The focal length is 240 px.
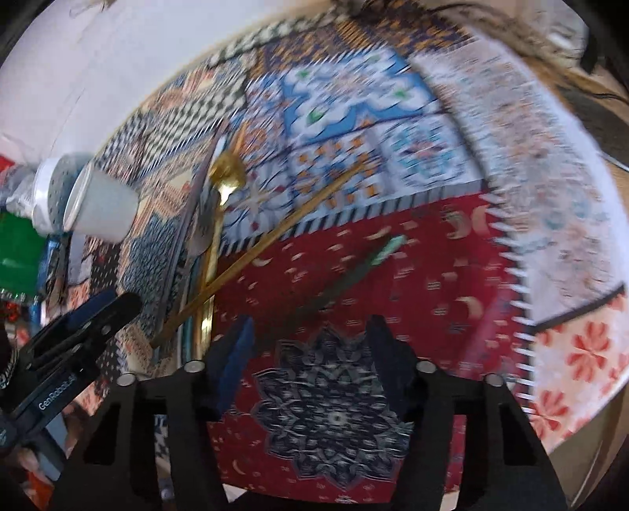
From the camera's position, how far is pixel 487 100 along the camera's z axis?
0.120m

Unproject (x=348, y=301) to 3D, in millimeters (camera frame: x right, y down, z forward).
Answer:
(24, 24, 138)

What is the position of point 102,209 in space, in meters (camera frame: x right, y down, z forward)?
(-0.249, -0.061, 0.211)

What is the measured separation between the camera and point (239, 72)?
247 millimetres

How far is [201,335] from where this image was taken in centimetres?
17.2

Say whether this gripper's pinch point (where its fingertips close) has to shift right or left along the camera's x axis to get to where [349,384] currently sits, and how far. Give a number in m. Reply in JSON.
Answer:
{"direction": "right", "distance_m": 0.024}

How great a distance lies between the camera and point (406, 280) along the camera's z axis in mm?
128

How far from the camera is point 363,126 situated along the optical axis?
157 mm

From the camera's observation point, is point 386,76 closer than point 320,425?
No

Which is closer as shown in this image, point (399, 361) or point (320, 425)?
point (399, 361)

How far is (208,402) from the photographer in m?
0.063

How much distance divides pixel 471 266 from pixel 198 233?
0.676 ft

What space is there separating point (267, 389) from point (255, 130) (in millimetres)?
215

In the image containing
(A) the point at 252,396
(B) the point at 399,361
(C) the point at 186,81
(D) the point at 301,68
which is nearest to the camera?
(B) the point at 399,361

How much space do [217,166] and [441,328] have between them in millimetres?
203

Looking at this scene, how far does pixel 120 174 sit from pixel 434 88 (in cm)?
47.8

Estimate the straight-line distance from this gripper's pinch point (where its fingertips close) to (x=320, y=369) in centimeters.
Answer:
3.0

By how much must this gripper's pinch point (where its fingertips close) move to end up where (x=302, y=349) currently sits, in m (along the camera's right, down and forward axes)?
(-0.004, 0.018, 0.013)

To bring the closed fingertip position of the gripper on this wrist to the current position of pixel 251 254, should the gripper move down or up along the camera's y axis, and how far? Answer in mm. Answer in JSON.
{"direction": "up", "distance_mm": 41}

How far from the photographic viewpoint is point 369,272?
0.449 ft

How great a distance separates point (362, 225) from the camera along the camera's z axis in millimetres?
144

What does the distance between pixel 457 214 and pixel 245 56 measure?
35.6 centimetres

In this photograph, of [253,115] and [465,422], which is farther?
[253,115]

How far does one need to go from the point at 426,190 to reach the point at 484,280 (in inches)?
2.53

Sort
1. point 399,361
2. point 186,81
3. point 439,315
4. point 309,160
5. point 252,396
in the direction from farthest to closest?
point 186,81, point 309,160, point 252,396, point 439,315, point 399,361

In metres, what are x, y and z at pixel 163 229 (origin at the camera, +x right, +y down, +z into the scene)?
(-0.149, -0.032, 0.219)

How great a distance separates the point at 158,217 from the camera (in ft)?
0.748
